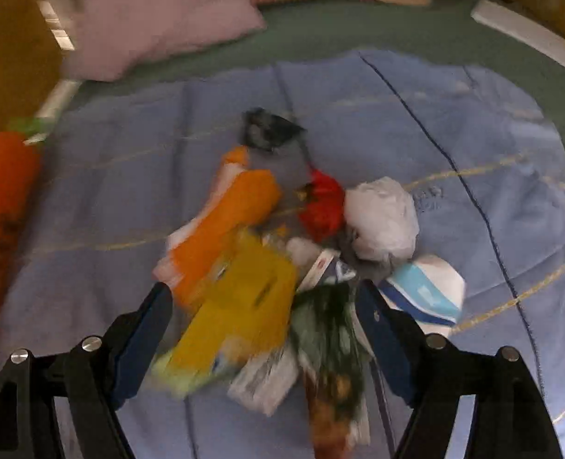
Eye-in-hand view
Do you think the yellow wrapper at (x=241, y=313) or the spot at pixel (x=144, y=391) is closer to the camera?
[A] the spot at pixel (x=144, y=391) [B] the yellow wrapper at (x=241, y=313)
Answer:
[B] the yellow wrapper at (x=241, y=313)
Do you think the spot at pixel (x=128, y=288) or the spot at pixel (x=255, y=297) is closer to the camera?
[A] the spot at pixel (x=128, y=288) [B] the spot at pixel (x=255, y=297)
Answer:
[B] the spot at pixel (x=255, y=297)
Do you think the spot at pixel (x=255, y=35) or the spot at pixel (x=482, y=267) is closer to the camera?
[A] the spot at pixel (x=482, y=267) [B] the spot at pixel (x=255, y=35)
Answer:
[A] the spot at pixel (x=482, y=267)
